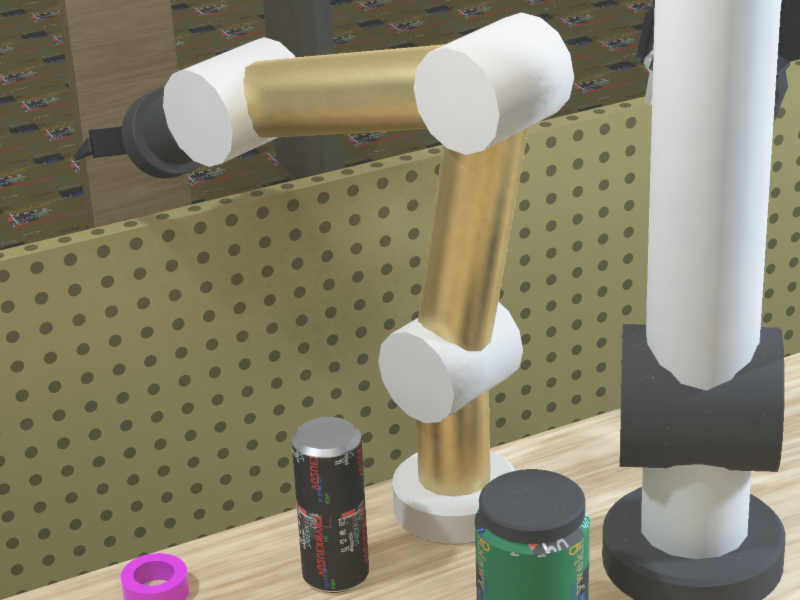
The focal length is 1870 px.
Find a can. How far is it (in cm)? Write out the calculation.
Pixel: (330, 504)
Endpoints: (297, 506), (364, 503)
Size in pixels = √((364 - 297)² + (506 - 503)²) = 67 px
True size ≈ 5.1 cm
Distance from the camera = focal length · true size / size in pixels = 1870 · 5.1 / 67 = 142.3 cm
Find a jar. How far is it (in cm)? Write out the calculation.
Pixel: (532, 538)
Endpoints: (475, 534), (589, 534)
Size in pixels = 589 - 475 = 114 px
True size ≈ 8.2 cm
Distance from the camera = focal length · true size / size in pixels = 1870 · 8.2 / 114 = 134.5 cm
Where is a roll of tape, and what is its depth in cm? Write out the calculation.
Pixel: (153, 572)
Endpoints: (121, 576), (187, 576)
Size in pixels = 187 - 121 = 66 px
True size ≈ 5.2 cm
Distance from the camera = focal length · true size / size in pixels = 1870 · 5.2 / 66 = 147.3 cm
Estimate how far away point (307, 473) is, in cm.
140.6
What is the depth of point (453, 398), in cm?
143.1
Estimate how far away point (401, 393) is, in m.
1.471
